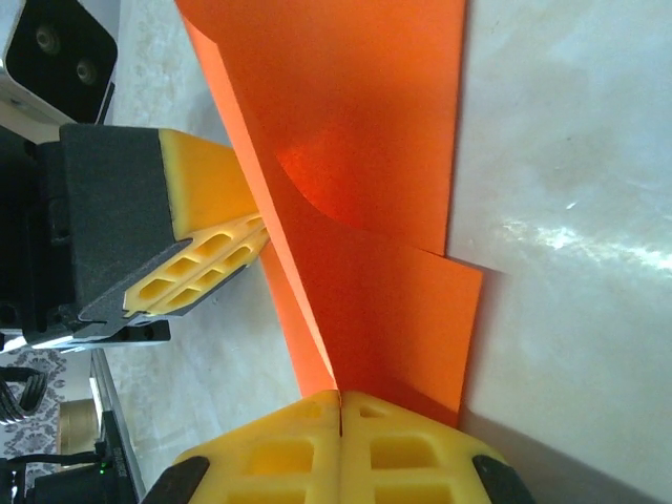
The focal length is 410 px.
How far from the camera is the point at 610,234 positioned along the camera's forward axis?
2.39 inches

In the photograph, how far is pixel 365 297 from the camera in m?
0.094

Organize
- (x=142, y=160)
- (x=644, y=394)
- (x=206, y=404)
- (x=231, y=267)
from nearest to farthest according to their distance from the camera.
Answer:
(x=644, y=394) < (x=142, y=160) < (x=231, y=267) < (x=206, y=404)

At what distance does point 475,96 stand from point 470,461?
0.066 metres

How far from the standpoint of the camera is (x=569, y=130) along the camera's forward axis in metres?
0.066

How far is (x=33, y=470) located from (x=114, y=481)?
66 millimetres

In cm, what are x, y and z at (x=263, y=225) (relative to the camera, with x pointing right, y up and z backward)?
(-2.4, 1.0, -13.5)

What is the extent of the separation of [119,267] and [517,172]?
3.98 inches

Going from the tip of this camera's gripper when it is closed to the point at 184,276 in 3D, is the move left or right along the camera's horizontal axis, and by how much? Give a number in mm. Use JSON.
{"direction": "left", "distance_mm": 48}

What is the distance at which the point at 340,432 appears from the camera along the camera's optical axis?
0.235ft

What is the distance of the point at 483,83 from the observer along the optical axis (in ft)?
0.260

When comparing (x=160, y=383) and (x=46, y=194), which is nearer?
(x=46, y=194)

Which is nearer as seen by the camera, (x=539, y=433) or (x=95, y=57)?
(x=539, y=433)

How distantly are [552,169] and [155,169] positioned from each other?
0.329ft

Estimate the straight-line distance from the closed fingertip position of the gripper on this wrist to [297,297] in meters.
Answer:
0.028

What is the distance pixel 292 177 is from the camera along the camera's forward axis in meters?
0.106

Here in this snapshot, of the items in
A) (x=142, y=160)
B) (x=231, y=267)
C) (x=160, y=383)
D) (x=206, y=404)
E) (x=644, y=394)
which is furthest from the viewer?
(x=160, y=383)

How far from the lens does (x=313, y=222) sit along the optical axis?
0.310 feet

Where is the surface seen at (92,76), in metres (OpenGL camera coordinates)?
(-0.100, 0.074, -0.168)

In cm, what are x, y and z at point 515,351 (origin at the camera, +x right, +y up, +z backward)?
(3.1, -1.7, -7.2)

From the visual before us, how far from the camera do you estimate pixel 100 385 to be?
550 millimetres

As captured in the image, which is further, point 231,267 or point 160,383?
point 160,383

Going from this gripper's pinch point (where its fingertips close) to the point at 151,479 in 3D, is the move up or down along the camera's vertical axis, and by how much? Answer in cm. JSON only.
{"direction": "down", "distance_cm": 12.1}

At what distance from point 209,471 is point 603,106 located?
0.080 meters

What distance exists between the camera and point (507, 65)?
7.5 centimetres

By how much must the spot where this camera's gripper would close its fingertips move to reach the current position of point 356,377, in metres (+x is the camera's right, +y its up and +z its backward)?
(0.004, 0.008, 0.000)

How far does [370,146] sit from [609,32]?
5.0cm
